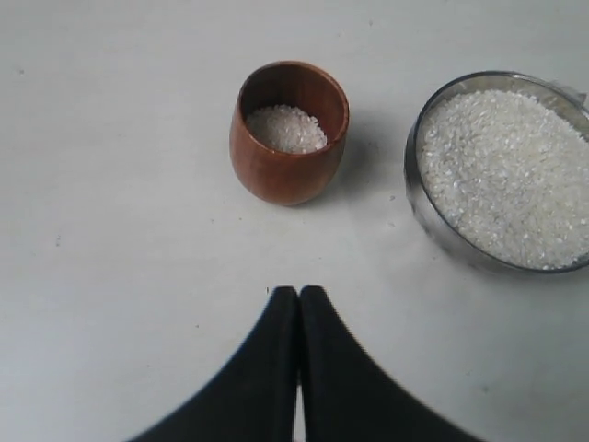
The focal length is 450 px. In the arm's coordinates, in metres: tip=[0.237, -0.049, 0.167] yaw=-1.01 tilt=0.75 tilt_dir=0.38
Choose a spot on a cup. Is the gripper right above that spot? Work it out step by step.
Cup: pixel (288, 138)
Going straight down, the gripper lands at: (249, 356)
Offset right in the image ≈ 0.020 m
Offset up in the image ≈ 0.139 m
Image right, in the arm's axes = (cos(yaw), sin(yaw)) = (cos(-1.01), sin(-1.01)) = (0.532, -0.847)
Image up, in the arm's axes = (-sin(yaw), cos(yaw)) = (0.847, 0.532)
Move = offset right × image right + offset up × image up = 0.020 × (0.532, -0.847) + 0.139 × (0.847, 0.532) = (0.128, 0.057) m
New position = tip + move = (0.237, -0.049) + (0.128, 0.057) = (0.365, 0.008) m
Distance to move = √(0.128² + 0.057²) = 0.140 m
Lined up (within 0.02 m)? 0.140 ≥ 0.02, so no
